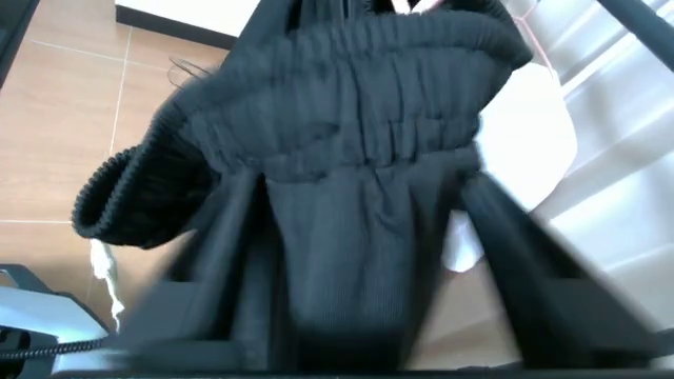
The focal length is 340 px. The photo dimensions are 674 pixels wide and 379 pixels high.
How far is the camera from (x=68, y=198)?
108.8cm

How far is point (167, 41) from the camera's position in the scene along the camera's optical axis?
5.459 ft

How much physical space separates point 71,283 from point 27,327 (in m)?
0.332

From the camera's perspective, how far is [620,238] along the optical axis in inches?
21.96

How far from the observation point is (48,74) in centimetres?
128.5

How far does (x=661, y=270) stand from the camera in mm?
513

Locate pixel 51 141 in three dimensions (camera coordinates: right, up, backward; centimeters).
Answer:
(-96.4, 15.9, -115.5)

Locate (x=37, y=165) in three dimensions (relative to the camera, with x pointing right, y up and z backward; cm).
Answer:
(-95.9, 7.2, -109.5)

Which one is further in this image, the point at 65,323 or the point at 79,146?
the point at 79,146

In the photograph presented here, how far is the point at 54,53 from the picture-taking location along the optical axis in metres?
1.348

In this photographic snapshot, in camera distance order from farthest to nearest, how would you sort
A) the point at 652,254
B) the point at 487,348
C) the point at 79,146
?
the point at 79,146 → the point at 487,348 → the point at 652,254

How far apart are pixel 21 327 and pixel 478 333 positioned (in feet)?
3.255

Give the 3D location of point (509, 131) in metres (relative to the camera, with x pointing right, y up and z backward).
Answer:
(0.300, 0.097, -0.575)

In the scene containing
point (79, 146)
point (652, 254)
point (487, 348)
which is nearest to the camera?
point (652, 254)

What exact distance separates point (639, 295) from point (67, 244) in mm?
1387

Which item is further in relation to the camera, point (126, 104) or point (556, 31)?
point (126, 104)

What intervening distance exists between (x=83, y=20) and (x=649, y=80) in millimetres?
1967

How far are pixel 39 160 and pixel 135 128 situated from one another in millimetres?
323

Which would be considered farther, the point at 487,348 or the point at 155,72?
the point at 155,72

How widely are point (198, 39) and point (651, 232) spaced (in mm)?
1875

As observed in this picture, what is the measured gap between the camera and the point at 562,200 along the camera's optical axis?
0.625 m

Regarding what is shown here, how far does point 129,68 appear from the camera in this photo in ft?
4.785

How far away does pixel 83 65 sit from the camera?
1370 mm
